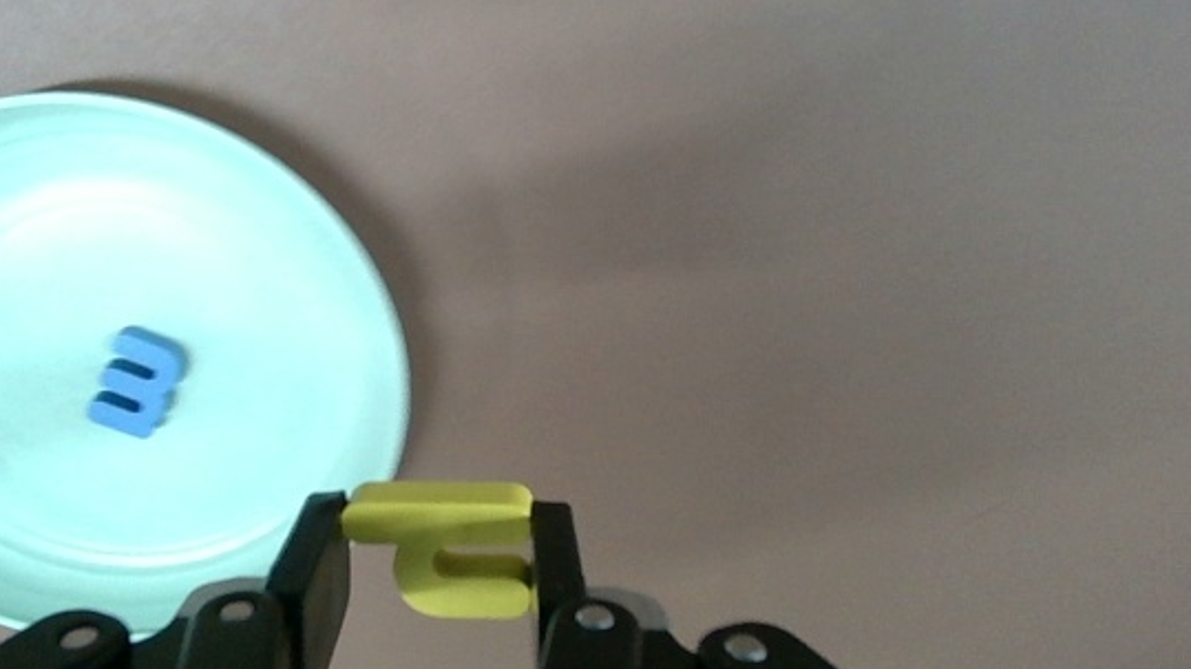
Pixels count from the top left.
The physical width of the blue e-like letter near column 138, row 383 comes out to twenty-four millimetres.
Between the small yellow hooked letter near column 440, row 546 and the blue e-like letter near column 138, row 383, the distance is one hundred eighty-four millimetres.
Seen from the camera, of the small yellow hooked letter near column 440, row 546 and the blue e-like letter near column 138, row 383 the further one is the blue e-like letter.
